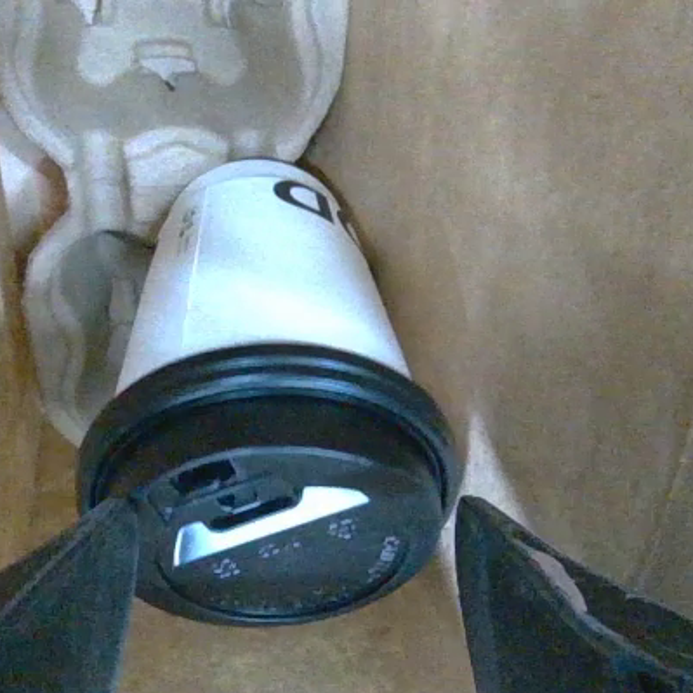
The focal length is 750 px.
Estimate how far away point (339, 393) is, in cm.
15.0
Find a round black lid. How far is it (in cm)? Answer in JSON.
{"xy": [271, 447], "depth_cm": 14.0}
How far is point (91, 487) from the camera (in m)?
0.15
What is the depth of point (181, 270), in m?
0.19
